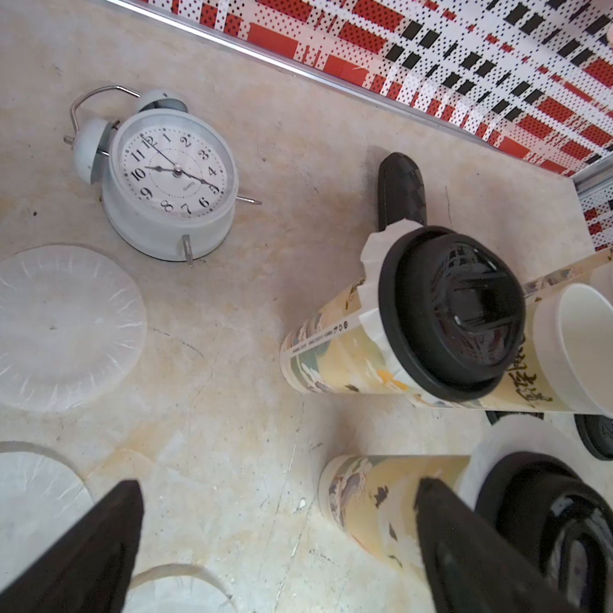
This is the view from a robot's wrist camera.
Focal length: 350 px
Would a robot that picked up the white alarm clock near x=162, y=162 and carried it to the black lid near x=451, y=299 need to move it farther from the camera or closer to the camera?
1) closer
2) farther

1

In relation to the black lid near x=451, y=299, is the white alarm clock near x=162, y=162 right or left in the image?
1) right
2) left

2

If the robot picked up the white alarm clock near x=162, y=162, which way would it have to carry it in the image to reach the black lid near x=451, y=299, down or up?
1) up
2) down

2

